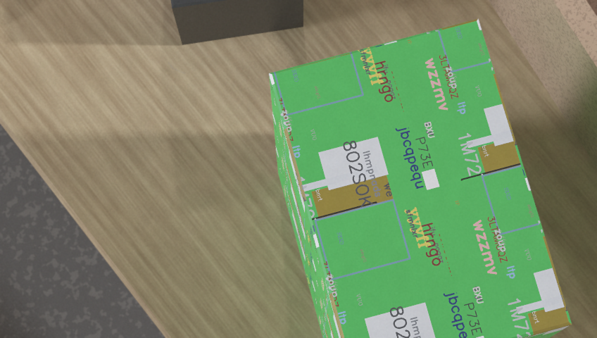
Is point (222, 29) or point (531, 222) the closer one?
point (531, 222)

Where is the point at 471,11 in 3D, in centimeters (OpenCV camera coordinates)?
(7.4, -6.7, 64.3)

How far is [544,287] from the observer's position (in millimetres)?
461

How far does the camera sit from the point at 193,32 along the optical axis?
625 mm

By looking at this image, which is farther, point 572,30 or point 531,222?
point 572,30

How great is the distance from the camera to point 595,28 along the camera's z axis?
0.563 metres

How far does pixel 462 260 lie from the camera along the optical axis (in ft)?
1.518

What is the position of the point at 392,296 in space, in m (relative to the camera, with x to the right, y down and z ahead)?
(0.029, 0.039, 0.461)

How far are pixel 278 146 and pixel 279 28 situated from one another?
3.92 inches

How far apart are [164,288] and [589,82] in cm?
19.0

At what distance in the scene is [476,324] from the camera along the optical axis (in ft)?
1.505

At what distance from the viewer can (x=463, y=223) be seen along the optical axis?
0.465m

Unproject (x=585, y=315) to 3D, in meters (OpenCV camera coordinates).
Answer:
(0.117, 0.060, 0.616)

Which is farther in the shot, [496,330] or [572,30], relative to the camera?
[572,30]

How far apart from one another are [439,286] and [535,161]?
0.595ft

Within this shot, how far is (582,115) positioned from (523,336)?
0.173 m

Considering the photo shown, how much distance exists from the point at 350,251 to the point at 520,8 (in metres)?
0.186

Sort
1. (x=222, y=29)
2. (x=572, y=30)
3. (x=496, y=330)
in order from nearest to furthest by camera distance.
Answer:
(x=496, y=330) < (x=572, y=30) < (x=222, y=29)

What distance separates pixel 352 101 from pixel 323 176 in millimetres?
26

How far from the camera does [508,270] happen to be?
462 millimetres

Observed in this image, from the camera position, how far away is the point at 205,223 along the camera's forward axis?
625 millimetres

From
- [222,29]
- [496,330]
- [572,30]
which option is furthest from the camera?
[222,29]

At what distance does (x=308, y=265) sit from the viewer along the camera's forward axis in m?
0.563
